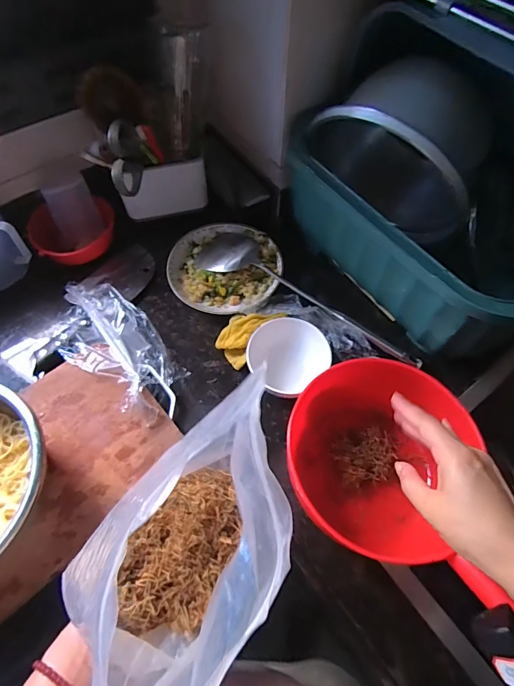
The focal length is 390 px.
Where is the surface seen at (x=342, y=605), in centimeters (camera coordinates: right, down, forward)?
(9.4, 29.0, 43.4)

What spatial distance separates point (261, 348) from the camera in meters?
0.536

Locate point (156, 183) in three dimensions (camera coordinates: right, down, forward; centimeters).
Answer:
(-17.0, -26.9, 66.3)

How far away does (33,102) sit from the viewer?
1.738 feet

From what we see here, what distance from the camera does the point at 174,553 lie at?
0.306m

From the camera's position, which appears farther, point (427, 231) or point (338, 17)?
point (427, 231)

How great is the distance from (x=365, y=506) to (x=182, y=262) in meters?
0.447

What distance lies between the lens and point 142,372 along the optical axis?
1.749ft

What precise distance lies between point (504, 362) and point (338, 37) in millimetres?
501

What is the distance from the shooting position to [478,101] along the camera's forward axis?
0.458m

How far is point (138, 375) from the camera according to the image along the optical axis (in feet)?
1.722

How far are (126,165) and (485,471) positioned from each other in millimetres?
578

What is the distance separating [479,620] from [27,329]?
0.666 meters

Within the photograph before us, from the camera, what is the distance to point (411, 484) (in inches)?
12.41

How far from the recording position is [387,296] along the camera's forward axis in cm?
53.9

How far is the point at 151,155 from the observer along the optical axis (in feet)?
1.911

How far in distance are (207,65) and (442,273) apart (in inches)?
16.36

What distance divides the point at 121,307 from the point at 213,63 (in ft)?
1.215

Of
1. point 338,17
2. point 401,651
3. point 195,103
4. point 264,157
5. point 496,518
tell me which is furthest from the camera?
point 264,157

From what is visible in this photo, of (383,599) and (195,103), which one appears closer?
(383,599)

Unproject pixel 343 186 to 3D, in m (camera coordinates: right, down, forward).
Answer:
(0.107, -0.195, 0.488)

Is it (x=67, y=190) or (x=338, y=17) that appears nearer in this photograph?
(x=338, y=17)

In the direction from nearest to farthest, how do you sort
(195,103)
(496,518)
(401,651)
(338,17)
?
1. (496,518)
2. (401,651)
3. (338,17)
4. (195,103)
